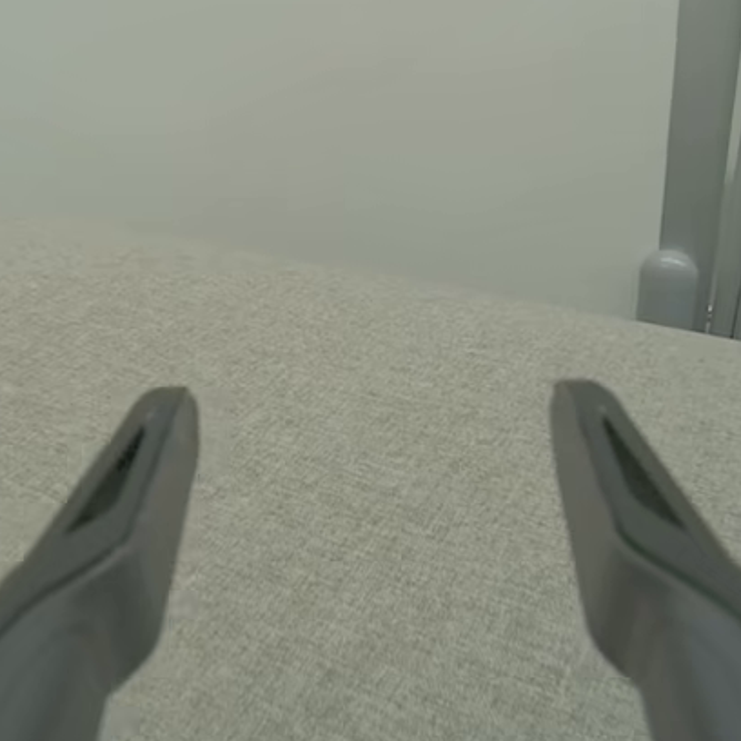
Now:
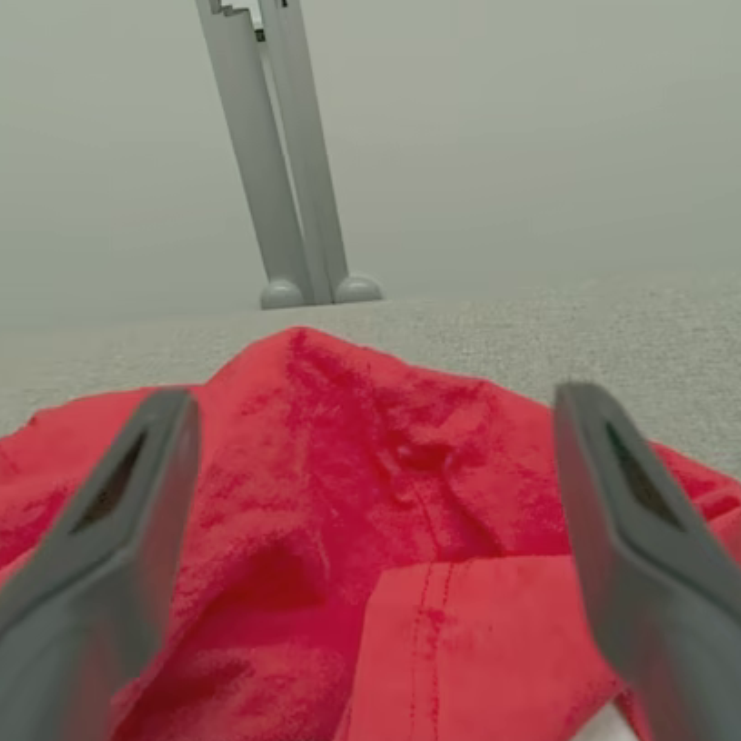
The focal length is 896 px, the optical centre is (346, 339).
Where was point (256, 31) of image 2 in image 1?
out of view
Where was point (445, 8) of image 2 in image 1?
out of view
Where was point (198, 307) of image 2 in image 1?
[558, 258]
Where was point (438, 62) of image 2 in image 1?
out of view
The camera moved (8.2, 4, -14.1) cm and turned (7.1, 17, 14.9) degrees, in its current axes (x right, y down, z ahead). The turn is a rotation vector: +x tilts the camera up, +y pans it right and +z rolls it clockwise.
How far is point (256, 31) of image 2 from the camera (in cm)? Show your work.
Same point in image 1: out of view, so can't triangulate
Depth ≈ 67.4 cm
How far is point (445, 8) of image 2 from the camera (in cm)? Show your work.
Same point in image 1: out of view, so can't triangulate
Depth ≈ 63.7 cm
